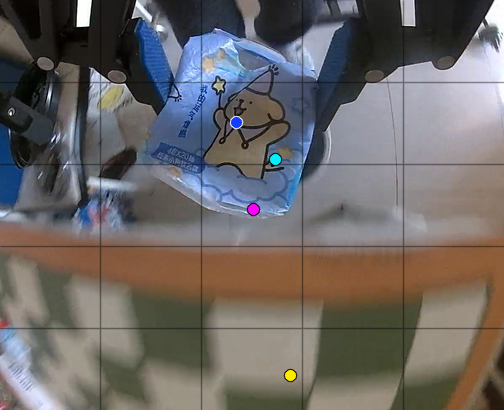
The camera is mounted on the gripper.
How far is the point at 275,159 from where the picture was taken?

around 10.5 cm

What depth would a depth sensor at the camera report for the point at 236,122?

around 10.0 cm

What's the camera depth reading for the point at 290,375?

around 18.5 cm

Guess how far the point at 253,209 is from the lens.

around 10.8 cm

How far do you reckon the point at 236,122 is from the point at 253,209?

around 3.7 cm

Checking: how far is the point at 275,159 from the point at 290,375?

around 18.4 cm

